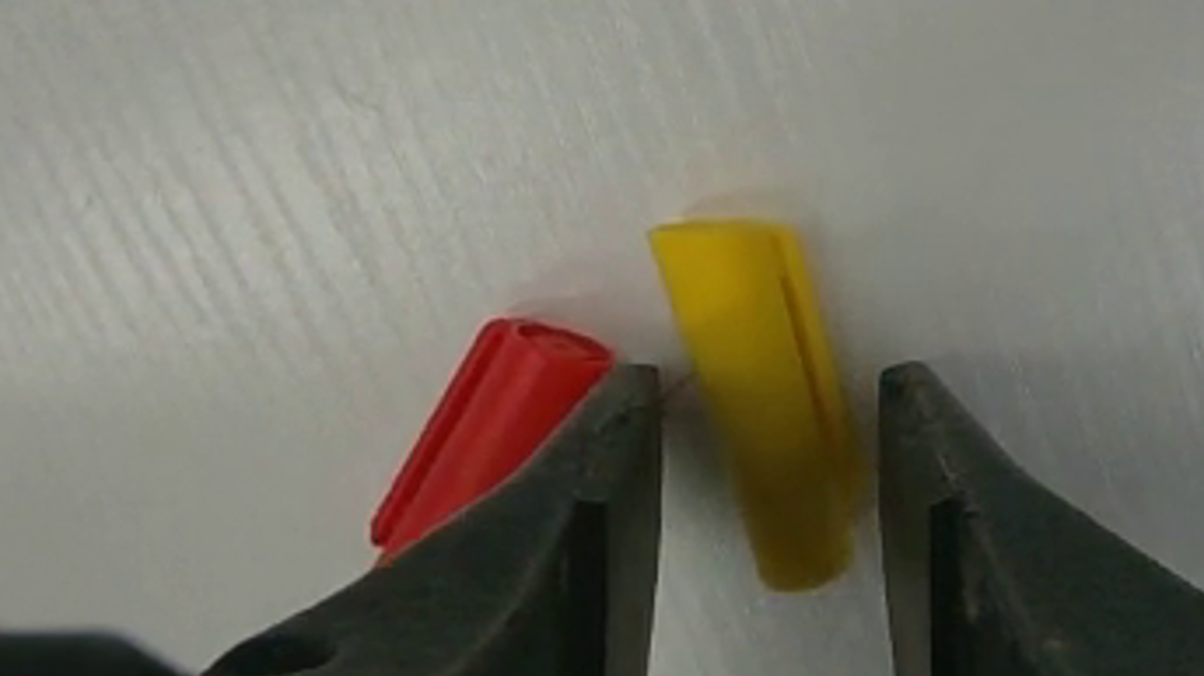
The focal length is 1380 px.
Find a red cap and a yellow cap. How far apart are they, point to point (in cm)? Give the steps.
Red cap: pixel (526, 373), depth ≈ 14.6 cm
Yellow cap: pixel (736, 274), depth ≈ 14.4 cm
Gap across the image ≈ 2.5 cm
Depth gap = 14.6 − 14.4 = 0.2 cm
Distance = √(gap across the image² + depth gap²) = √(2.5² + 0.2²) = 2.5 cm
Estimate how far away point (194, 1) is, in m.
0.146
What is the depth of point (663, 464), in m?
0.154
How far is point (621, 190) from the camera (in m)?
0.147
